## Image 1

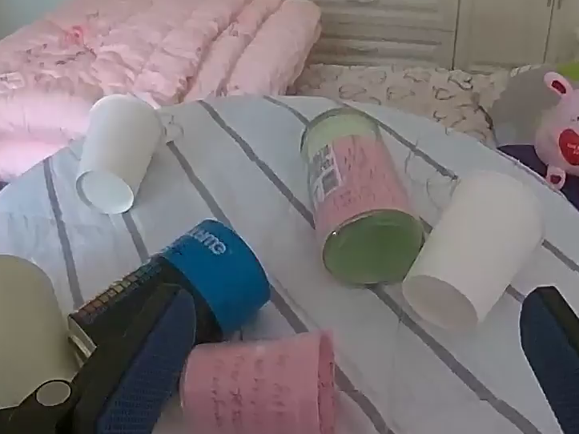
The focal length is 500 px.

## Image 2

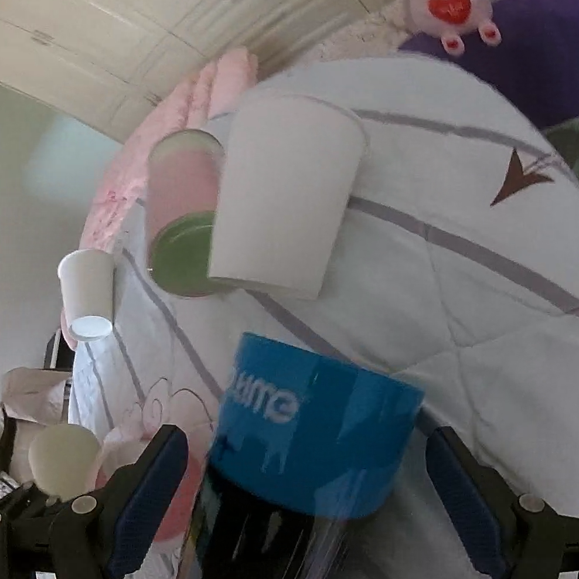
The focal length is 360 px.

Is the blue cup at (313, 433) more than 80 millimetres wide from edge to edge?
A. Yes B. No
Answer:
B
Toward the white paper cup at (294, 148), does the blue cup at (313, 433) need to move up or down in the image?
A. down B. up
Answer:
B
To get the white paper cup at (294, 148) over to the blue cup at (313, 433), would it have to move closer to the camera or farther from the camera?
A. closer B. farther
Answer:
A
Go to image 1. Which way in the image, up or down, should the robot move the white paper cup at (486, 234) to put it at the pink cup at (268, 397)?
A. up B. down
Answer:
B
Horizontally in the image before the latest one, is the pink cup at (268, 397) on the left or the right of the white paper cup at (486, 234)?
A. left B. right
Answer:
A
